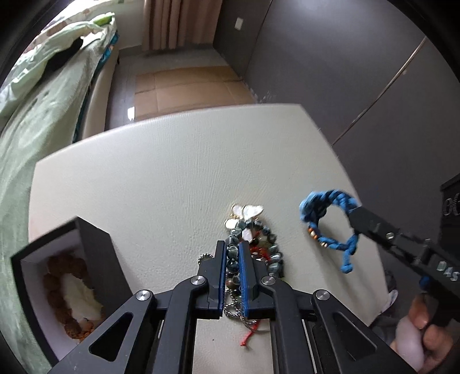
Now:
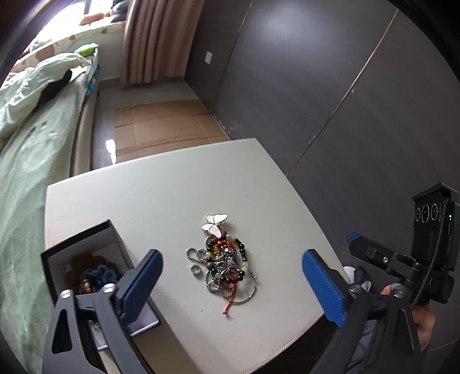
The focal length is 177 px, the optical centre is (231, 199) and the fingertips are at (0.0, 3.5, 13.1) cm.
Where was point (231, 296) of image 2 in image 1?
[255, 323]
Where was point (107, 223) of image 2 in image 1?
[75, 223]
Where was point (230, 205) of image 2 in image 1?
[266, 191]
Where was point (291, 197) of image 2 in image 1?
[338, 179]
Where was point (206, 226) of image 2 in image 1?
[232, 222]
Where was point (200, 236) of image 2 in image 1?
[221, 236]
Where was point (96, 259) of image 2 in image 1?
[75, 262]
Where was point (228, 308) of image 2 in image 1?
[249, 338]
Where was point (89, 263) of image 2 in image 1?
[67, 267]
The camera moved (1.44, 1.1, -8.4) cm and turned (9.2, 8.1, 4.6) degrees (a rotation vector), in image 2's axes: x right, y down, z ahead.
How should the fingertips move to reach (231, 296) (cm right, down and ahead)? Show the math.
In image 1: (255, 323)
Lens distortion: too large to triangulate
Depth by eye ≈ 20.0 cm
Right of the camera ≈ 0.1 cm
Down from the camera ≈ 12.1 cm
From the fingertips = (right, down, depth) - fingertips = (0.1, 12.1, 20.0) - (0.0, 3.5, 13.1) = (0.1, 8.6, 6.9) cm
Would the fingertips close on that exact spot? no
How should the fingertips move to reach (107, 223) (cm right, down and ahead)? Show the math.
In image 1: (75, 223)
Lens distortion: too large to triangulate
Depth by eye ≈ 14.8 cm
Right of the camera ≈ -12.6 cm
Down from the camera ≈ 2.4 cm
From the fingertips = (right, down, depth) - fingertips = (-12.6, 2.4, 14.8) - (0.0, 3.5, 13.1) = (-12.6, -1.1, 1.7) cm
Would the fingertips close on that exact spot? no
